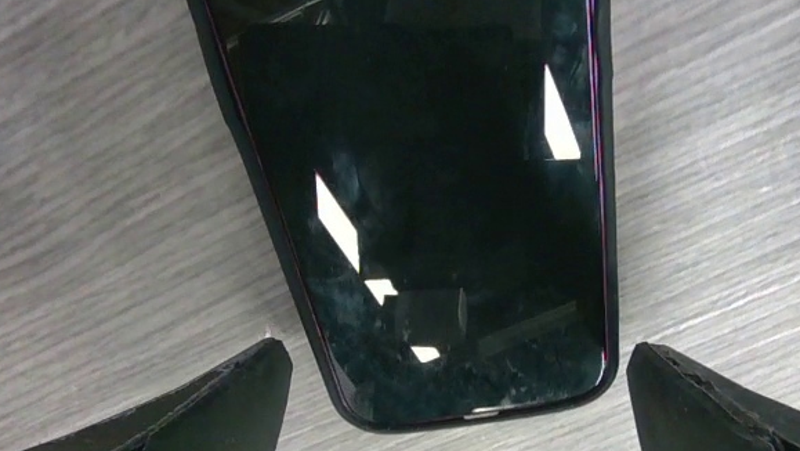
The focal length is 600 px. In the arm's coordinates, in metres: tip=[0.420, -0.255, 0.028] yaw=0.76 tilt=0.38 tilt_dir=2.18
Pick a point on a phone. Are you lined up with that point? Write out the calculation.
Phone: pixel (408, 57)
Spot straight below the gripper: (466, 350)
Error right in the picture: about -0.011 m
Error up in the picture: about 0.070 m
Picture right, in the arm's axes = (cos(yaw), sin(yaw)) = (cos(0.76), sin(0.76)) = (0.725, 0.689)
Picture up, in the arm's axes = (-sin(yaw), cos(yaw)) = (-0.689, 0.725)
Move = error right * picture right + error up * picture up = -0.011 * (0.725, 0.689) + 0.070 * (-0.689, 0.725) = (-0.056, 0.043) m
Target = tip + move = (0.420, -0.255) + (-0.056, 0.043) = (0.364, -0.212) m
Length of the move = sqrt((-0.056)^2 + 0.043^2) = 0.071 m
Lined up (within 0.02 m)? 0.071 >= 0.02, so no
